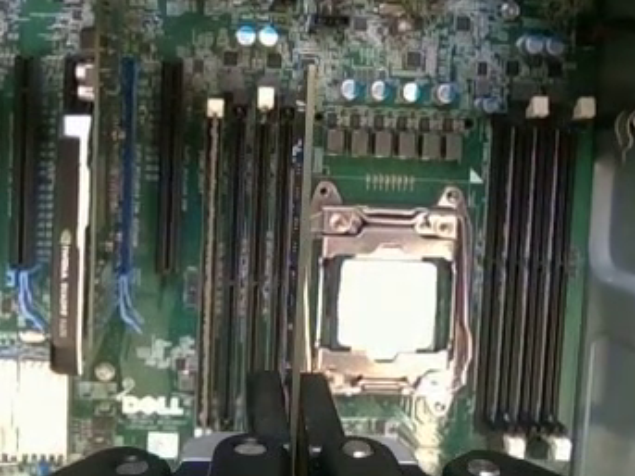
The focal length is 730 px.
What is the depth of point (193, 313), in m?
0.320
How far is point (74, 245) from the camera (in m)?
0.246
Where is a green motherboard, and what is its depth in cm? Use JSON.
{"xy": [247, 97], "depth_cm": 29.6}
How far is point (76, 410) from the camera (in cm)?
32.0
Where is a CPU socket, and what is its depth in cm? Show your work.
Position in the image: (387, 260)
Edges: (387, 209), (390, 394)
Apparent span = √((390 − 387)² + (394 − 209)²) = 185 px
Actual span ≈ 8.2 cm
Distance = focal length × actual span / apparent span = 730 × 8.2 / 185 = 32.4 cm
